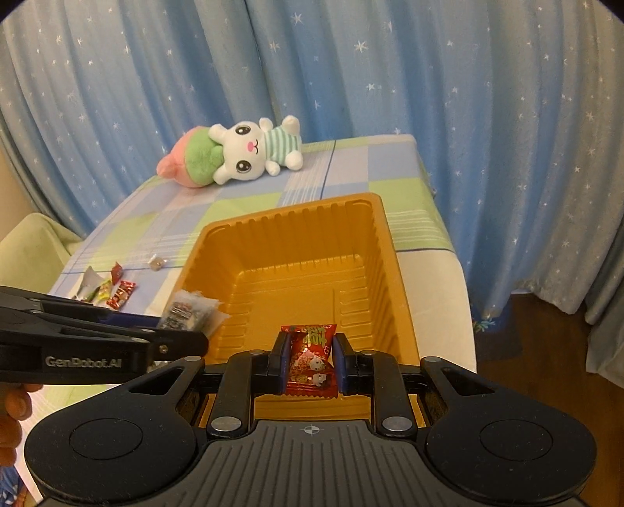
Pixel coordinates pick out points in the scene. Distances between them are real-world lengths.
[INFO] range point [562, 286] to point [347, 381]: 1249 millimetres
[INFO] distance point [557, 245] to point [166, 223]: 1230 millimetres
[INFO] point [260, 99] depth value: 629 millimetres
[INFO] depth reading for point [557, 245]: 797 millimetres
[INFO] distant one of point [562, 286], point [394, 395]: Point [562, 286]
